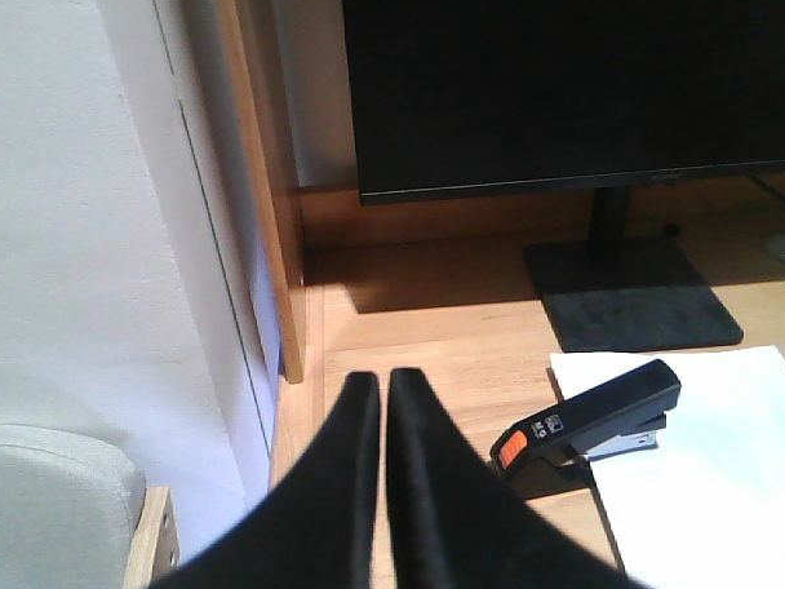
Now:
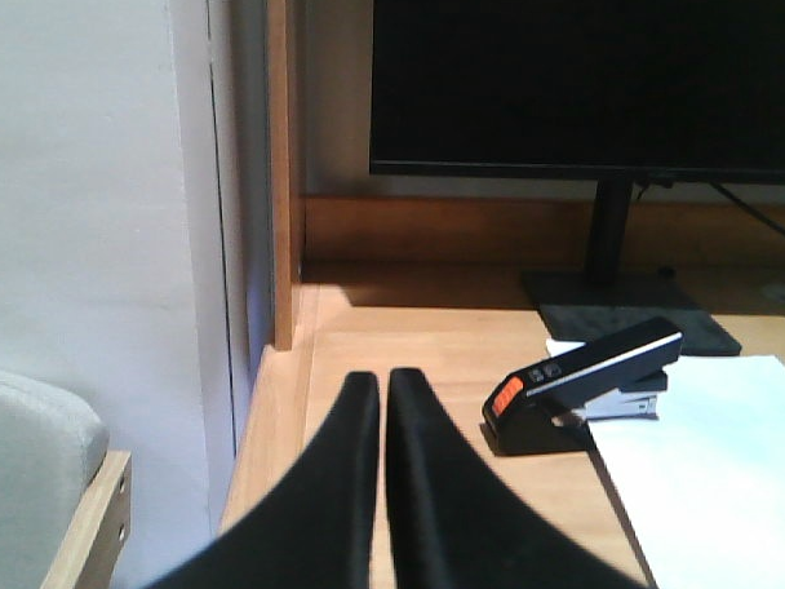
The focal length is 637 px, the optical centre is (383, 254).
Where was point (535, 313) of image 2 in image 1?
[539, 303]
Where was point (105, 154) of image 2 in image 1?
[90, 242]
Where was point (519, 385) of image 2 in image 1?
[523, 441]
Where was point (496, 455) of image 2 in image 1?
hidden
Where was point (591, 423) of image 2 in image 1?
[593, 461]
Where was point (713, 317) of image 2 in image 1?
[717, 292]
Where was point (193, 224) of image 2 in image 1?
[190, 288]
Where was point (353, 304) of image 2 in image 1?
[358, 310]
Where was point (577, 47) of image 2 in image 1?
[572, 61]
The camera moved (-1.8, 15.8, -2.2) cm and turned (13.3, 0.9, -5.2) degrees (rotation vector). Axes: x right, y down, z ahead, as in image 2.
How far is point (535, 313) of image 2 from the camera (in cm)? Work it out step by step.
In image 1: (539, 303)
Lens distortion: small
Without the rotation = (539, 303) rotated by (-13.3, -0.9, 5.2) degrees = (524, 471)
Parallax in y = 471 - 313 = 158 px
Pixels from centre = 471 - 254 = 217 px
Depth = (focal length * move down - pixels from centre * move ahead) / parallax = (637 * 15.8 - 217 * (-2.2)) / 158 = (10064.6 - (-477.4)) / 158 = 10542 / 158 = 66.7 cm
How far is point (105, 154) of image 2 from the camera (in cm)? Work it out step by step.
In image 1: (90, 242)
Lens distortion: small
Without the rotation = (90, 242) rotated by (-13.3, -0.9, 5.2) degrees = (68, 364)
Parallax in y = 364 - 154 = 210 px
Pixels from centre = 364 - 254 = 110 px
Depth = (focal length * move down - pixels from centre * move ahead) / parallax = (637 * 15.8 - 110 * (-2.2)) / 210 = (10064.6 - (-242)) / 210 = 10306.6 / 210 = 49.1 cm
